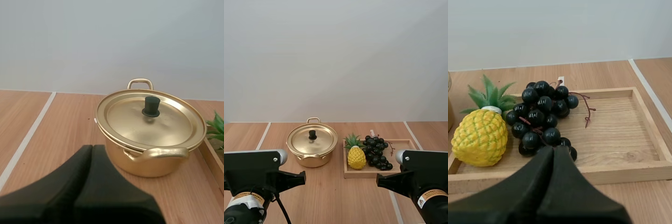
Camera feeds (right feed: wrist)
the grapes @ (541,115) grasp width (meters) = 0.021
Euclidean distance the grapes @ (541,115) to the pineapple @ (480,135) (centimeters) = 7.1
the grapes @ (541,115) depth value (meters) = 0.251
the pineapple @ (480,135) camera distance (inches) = 8.7
